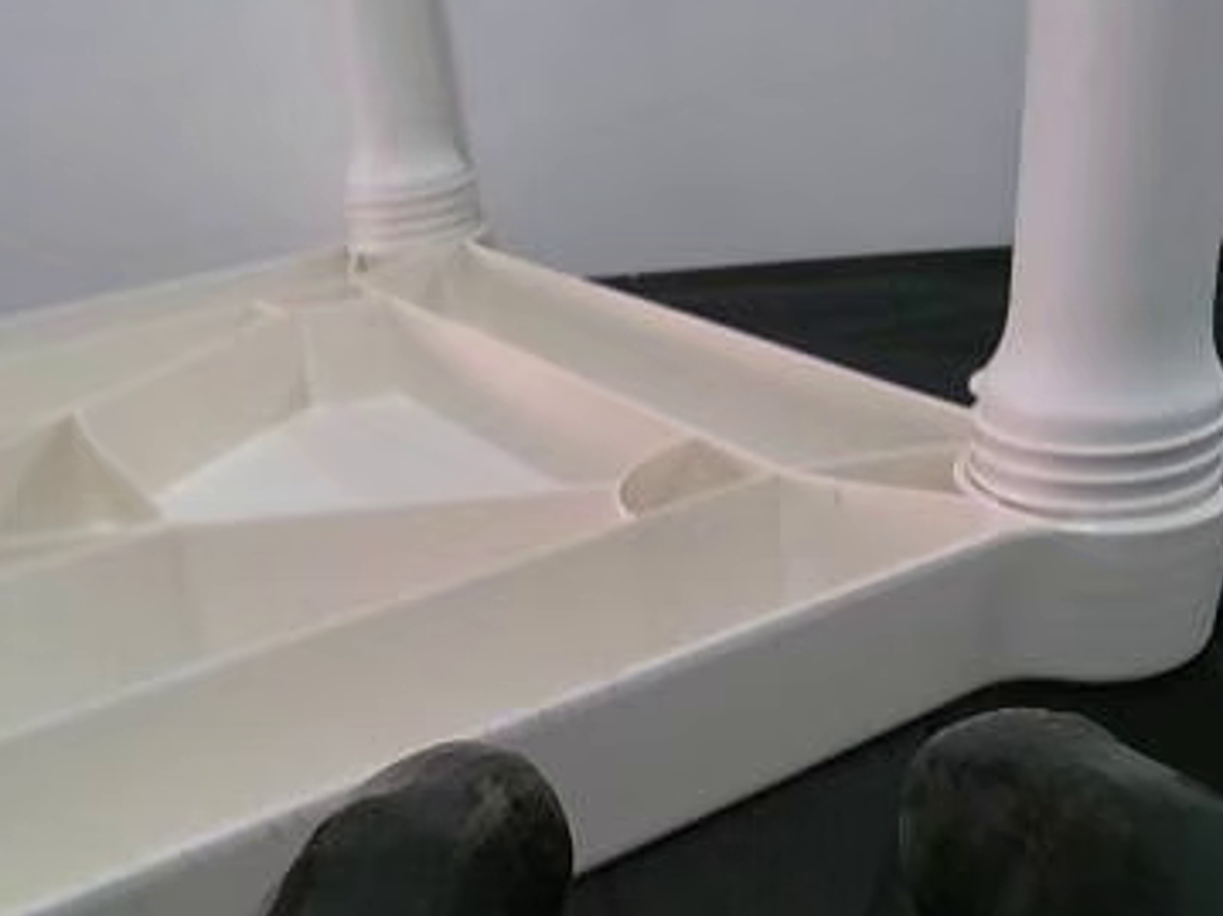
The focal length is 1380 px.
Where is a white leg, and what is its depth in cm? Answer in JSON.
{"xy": [407, 192], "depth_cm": 51.6}
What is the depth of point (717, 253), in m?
0.526
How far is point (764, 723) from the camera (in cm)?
23.8
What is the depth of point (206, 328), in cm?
45.4
